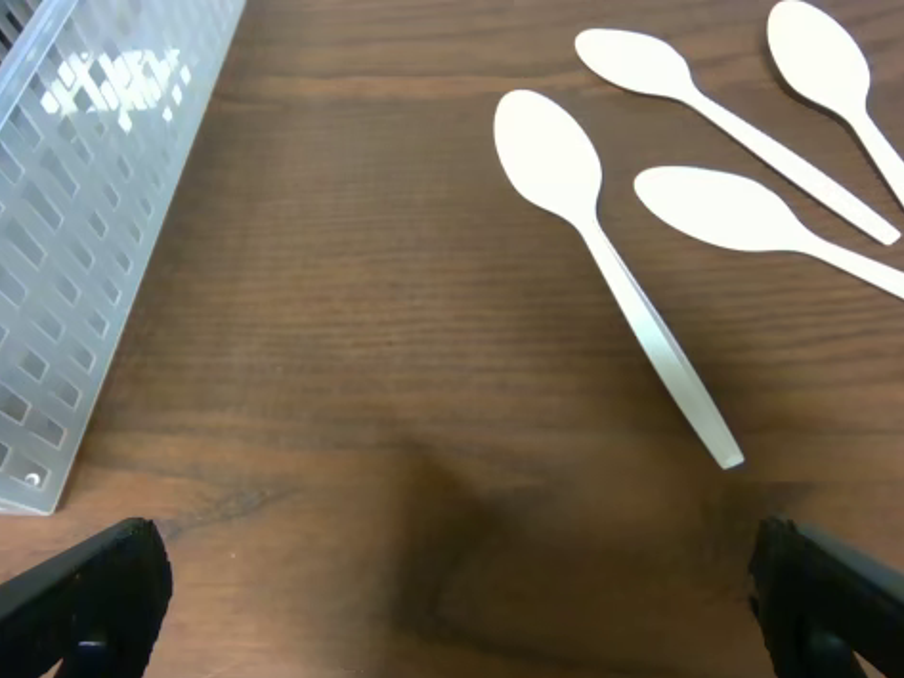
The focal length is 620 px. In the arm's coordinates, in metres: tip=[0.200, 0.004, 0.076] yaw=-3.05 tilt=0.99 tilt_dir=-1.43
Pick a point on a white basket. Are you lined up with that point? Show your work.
White basket: pixel (25, 102)
Where the gripper would land if lowered vertically: (469, 638)
Error right in the image ≈ -0.123 m
Error up in the image ≈ 0.130 m
Image right, in the arm's axes = (cos(yaw), sin(yaw)) = (cos(-3.05), sin(-3.05)) = (-0.996, -0.091)
Image up, in the arm's axes = (-sin(yaw), cos(yaw)) = (0.091, -0.996)
Move = error right × image right + error up × image up = -0.123 × (-0.996, -0.091) + 0.130 × (0.091, -0.996) = (0.134, -0.118) m
Goal = tip + move = (0.200, 0.004) + (0.134, -0.118) = (0.334, -0.114) m
Distance to move = √(0.134² + (-0.118)²) = 0.179 m
Lined up (within 0.02 m)? 0.179 ≥ 0.02, so no
